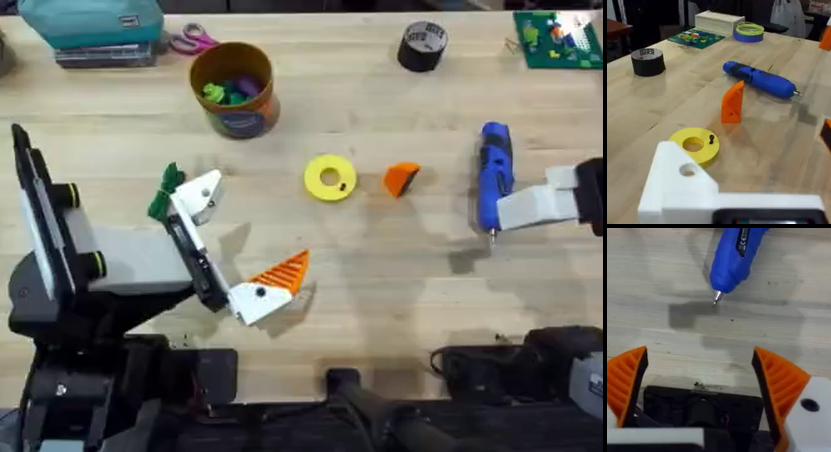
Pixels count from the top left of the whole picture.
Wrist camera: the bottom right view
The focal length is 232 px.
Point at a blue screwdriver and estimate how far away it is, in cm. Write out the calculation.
Pixel: (734, 256)
Opposite edges: (714, 255), (750, 270)
Span in pixels = √((750 - 714)² + (270 - 255)²) = 39 px
Actual span ≈ 4.7 cm
Distance from the camera = focal length · actual span / span in pixels = 232 · 4.7 / 39 = 28.0 cm
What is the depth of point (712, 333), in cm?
35.5
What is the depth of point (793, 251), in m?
0.305
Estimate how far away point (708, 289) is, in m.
0.330
